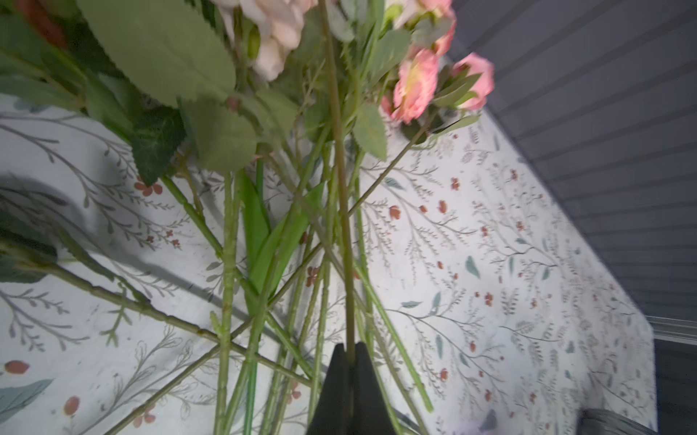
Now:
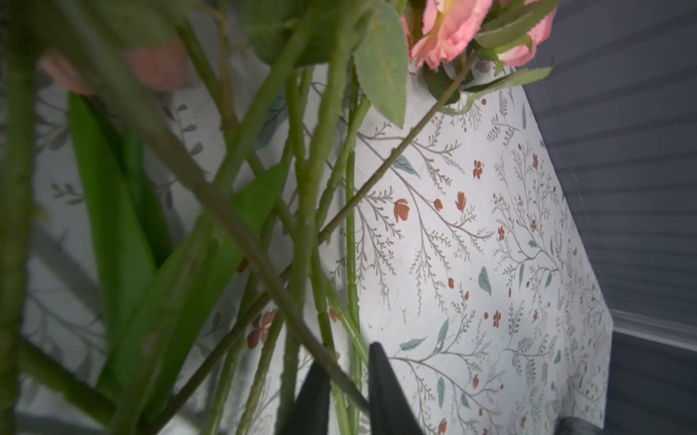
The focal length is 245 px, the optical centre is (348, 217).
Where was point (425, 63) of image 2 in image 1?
[402, 121]
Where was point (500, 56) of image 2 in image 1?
[459, 106]
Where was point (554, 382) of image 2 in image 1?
[569, 371]
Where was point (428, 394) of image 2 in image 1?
[428, 344]
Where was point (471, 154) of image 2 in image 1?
[448, 173]
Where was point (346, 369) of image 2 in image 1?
[363, 310]
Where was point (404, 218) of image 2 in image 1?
[397, 217]
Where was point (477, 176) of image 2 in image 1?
[455, 189]
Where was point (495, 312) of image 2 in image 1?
[486, 293]
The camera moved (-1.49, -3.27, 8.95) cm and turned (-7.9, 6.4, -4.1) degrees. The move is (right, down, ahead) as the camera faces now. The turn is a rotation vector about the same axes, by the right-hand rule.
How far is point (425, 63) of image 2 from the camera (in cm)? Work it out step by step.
Match in image 1: (402, 121)
Lens distortion: small, but non-square pixels can throw off triangulation
Estimated depth ~ 17.1 cm
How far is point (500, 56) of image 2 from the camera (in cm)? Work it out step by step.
Match in image 1: (459, 106)
Lens distortion: small, but non-square pixels can throw off triangulation
Estimated depth ~ 20.9 cm
